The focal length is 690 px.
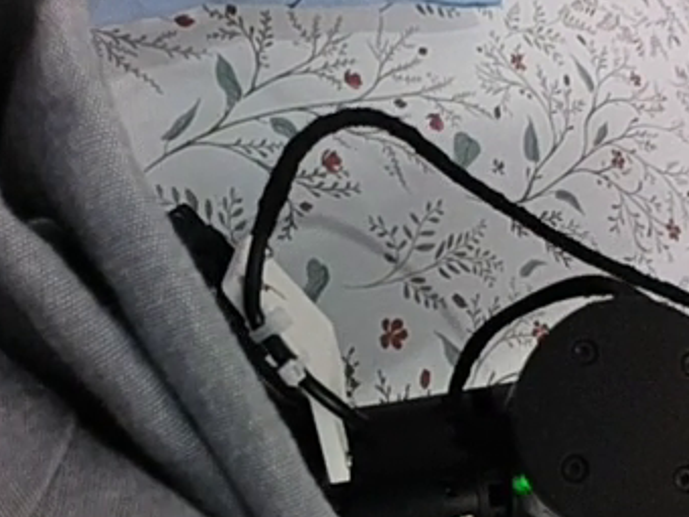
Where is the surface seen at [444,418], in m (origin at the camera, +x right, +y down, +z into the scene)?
(0.033, 0.052, 0.219)

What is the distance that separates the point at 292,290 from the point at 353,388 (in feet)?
0.398

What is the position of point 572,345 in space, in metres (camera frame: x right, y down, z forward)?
(0.052, 0.019, 0.152)

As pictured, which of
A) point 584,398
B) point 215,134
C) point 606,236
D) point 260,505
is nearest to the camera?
point 260,505

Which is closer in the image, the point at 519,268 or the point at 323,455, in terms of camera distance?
the point at 323,455

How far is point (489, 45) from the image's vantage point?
43.3 centimetres

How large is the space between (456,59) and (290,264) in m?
0.181

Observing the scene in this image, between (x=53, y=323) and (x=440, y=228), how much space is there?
0.316 metres

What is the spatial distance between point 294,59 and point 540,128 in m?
0.175

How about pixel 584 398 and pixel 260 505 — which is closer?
pixel 260 505

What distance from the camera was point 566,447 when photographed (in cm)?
14.5

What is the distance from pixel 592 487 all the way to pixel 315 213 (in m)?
0.223

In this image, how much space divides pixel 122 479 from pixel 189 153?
0.837ft

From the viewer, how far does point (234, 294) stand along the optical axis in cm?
19.3

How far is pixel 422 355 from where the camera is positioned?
35.2cm

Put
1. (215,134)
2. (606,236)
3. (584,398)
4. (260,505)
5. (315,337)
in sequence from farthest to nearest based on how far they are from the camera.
1. (606,236)
2. (215,134)
3. (315,337)
4. (584,398)
5. (260,505)

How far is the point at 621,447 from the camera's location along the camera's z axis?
0.469 feet

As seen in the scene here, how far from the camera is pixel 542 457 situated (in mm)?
145

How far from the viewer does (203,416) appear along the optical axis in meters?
0.076

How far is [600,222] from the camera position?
0.448 metres

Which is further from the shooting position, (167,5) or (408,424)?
(167,5)

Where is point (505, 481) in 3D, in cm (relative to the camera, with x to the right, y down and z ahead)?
(5.2, 7.1, 20.9)

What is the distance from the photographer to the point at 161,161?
30.9cm
